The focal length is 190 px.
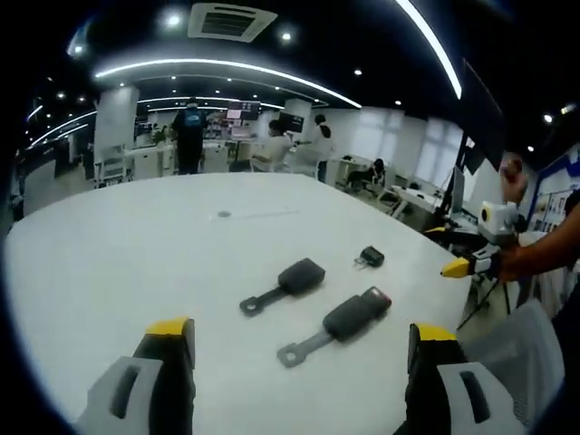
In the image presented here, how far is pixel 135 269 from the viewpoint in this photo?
258 mm

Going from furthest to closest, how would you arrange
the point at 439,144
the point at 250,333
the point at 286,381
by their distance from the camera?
the point at 439,144 → the point at 250,333 → the point at 286,381

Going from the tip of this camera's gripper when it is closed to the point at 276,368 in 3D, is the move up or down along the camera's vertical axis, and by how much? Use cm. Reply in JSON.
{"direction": "down", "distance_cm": 10.3}

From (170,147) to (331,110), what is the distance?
5.508m

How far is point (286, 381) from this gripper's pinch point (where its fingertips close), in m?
0.129

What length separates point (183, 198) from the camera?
58.5cm

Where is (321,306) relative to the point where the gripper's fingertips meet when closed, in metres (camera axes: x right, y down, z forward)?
(0.033, 0.060, 0.180)

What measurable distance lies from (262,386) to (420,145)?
529.1cm

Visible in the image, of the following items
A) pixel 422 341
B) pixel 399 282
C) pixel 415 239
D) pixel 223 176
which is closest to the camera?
pixel 422 341

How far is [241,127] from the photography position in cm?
313.0

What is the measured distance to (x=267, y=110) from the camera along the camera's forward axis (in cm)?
545.7

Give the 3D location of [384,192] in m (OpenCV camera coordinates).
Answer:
(1.313, -0.634, 2.685)

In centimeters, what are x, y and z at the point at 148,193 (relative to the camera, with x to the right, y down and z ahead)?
(-58.4, -15.7, 56.5)

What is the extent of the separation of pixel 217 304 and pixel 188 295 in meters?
0.053

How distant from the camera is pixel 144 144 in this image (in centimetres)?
230.2

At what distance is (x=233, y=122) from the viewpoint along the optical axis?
10.137 ft

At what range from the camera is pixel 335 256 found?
1.434ft

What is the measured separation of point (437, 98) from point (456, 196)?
4.303m

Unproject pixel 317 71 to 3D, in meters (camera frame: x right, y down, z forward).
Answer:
(0.451, -3.918, 3.370)

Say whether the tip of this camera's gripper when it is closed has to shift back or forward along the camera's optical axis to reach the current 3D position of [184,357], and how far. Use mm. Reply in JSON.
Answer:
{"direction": "back", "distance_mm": 53}

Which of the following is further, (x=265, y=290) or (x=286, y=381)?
(x=265, y=290)

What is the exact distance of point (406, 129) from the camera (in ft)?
12.778

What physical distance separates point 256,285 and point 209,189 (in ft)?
1.788

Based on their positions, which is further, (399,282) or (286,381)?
(399,282)

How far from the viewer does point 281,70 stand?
329.9 cm

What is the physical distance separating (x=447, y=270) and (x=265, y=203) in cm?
57.8

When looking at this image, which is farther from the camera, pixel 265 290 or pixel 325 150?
pixel 325 150
